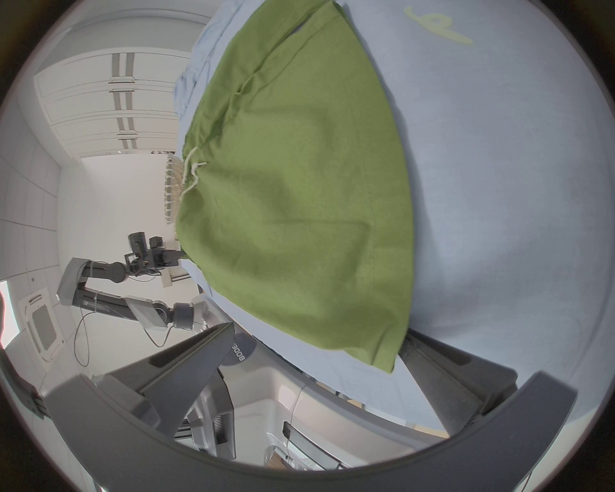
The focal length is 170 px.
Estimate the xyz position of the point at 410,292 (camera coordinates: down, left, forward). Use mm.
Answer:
(21, -47, 66)

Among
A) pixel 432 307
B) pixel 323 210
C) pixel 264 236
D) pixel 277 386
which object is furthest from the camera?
pixel 277 386

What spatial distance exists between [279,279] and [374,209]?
7.5cm

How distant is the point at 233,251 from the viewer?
16.0cm

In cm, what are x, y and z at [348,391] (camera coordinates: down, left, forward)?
(11.3, -3.2, 10.2)

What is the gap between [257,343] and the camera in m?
0.244

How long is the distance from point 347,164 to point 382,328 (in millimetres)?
84

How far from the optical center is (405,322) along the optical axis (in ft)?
0.218

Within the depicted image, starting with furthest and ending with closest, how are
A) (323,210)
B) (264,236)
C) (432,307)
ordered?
(264,236)
(323,210)
(432,307)

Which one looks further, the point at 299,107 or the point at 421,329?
the point at 299,107

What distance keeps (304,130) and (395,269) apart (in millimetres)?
97

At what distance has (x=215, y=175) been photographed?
0.180m

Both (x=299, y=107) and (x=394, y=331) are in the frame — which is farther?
(x=299, y=107)

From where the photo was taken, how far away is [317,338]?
3.55 inches

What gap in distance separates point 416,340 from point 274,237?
0.358 ft

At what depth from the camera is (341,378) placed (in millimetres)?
105

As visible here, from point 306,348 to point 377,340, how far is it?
7.7 centimetres

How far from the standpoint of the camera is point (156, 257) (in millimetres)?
367

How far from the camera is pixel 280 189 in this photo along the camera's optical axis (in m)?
0.116

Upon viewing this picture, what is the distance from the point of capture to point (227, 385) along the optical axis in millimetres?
168

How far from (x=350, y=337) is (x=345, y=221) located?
0.062 meters

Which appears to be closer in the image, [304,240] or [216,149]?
[304,240]

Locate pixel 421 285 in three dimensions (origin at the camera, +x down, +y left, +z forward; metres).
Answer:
(0.018, -0.051, 0.064)
